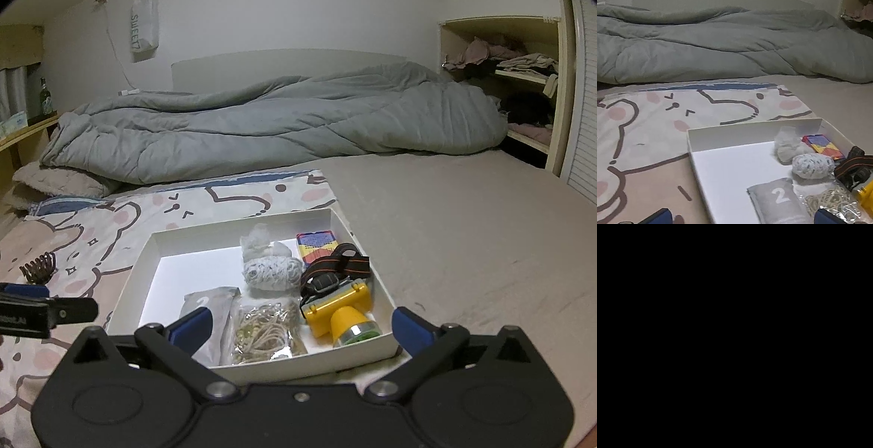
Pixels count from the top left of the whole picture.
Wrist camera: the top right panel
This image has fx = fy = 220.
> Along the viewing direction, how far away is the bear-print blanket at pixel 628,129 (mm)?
438 mm
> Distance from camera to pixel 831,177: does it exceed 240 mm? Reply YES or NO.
YES
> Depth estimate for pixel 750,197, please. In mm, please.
311 mm
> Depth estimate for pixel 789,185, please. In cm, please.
31.7 cm
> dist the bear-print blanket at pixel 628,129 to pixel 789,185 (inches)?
13.9 in
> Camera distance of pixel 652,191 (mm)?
302 mm
